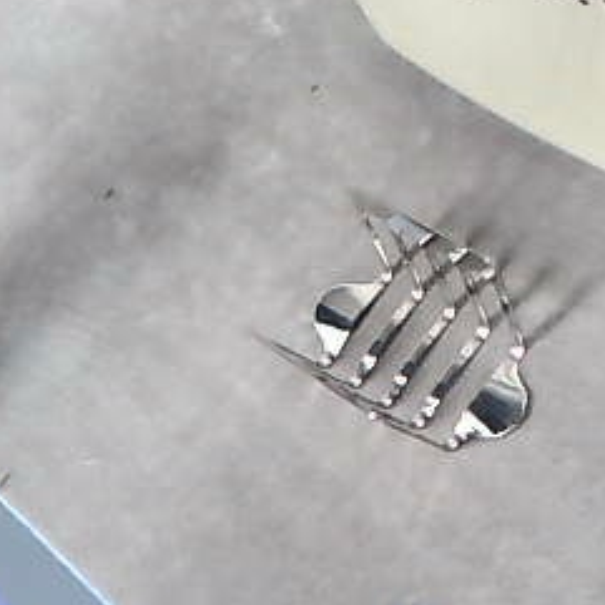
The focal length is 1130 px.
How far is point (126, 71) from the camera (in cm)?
60.7
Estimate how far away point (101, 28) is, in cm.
62.4
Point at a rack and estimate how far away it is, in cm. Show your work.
Position in the image: (425, 325)
Edges: (376, 417), (480, 251)
Size in pixels = sqrt((480 - 376)^2 + (417 - 251)^2) = 196 px
Physical size ≈ 8.5 cm
Depth = focal length * physical size / size in pixels = 1130 * 8.5 / 196 = 49.0 cm
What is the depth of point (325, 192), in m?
0.533
